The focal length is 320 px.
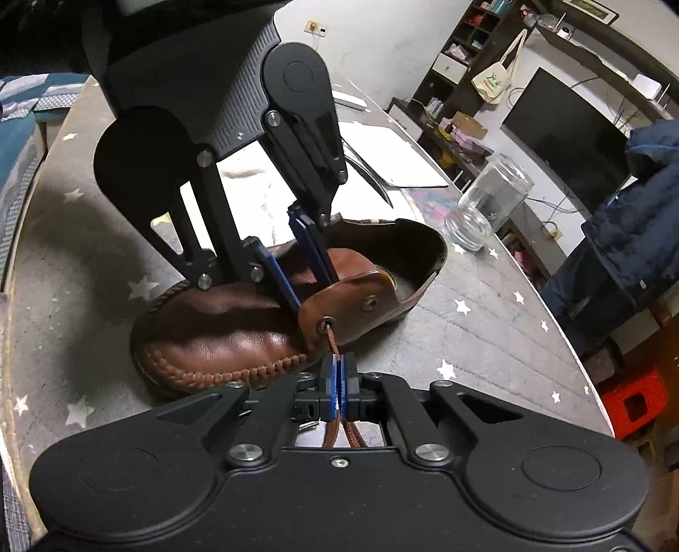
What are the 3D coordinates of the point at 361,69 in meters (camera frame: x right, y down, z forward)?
(0.156, -1.514, 1.886)

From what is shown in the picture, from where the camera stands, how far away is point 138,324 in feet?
0.51

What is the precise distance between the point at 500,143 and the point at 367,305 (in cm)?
248.8

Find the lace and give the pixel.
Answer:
[332,342]

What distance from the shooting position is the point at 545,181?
1832mm

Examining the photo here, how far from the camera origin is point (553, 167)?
1738mm

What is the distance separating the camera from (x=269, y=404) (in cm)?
7.9

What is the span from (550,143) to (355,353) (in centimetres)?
230.3

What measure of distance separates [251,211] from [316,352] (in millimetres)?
176

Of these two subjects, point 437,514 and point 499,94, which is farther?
point 499,94

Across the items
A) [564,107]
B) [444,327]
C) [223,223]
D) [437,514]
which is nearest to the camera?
[437,514]

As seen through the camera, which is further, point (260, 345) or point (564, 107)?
point (564, 107)

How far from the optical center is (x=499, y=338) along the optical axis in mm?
342

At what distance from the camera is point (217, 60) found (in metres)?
0.10

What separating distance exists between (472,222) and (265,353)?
1.167ft

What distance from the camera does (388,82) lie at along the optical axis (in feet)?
6.73

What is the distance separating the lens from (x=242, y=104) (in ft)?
0.39

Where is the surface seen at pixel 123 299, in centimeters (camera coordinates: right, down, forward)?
(-16.0, 1.3, 19.5)
